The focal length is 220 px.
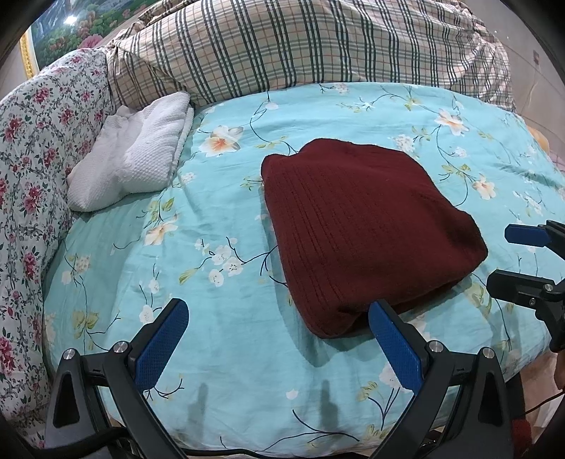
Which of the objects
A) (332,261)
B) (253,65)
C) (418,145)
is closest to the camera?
(332,261)

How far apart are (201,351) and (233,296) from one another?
0.241 ft

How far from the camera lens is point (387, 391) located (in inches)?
5.86

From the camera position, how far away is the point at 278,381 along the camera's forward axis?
0.18m

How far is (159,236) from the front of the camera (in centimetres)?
31.3

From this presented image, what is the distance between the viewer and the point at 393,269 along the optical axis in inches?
6.45

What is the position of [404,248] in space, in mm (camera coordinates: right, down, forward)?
(113, 9, 172)

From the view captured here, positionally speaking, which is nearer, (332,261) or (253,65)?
(332,261)

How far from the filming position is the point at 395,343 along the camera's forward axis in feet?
0.26

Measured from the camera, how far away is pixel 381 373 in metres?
0.16

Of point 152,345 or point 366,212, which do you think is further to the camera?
point 366,212

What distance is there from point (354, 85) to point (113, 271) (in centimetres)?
69.6

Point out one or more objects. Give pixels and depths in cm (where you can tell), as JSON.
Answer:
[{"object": "floral pillow", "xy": [39, 148]}, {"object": "folded white towel", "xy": [138, 155], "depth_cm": 35.7}, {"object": "plaid quilt", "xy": [300, 46]}, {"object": "turquoise flowered bedsheet", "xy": [219, 219], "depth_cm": 31.0}, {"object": "dark red ribbed sweater", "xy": [364, 230], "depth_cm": 18.3}]

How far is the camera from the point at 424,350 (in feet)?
0.21

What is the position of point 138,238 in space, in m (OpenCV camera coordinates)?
(-0.240, 0.000, 0.321)

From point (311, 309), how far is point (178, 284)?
179mm

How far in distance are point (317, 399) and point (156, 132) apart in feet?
1.82

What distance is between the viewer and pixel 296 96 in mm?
482
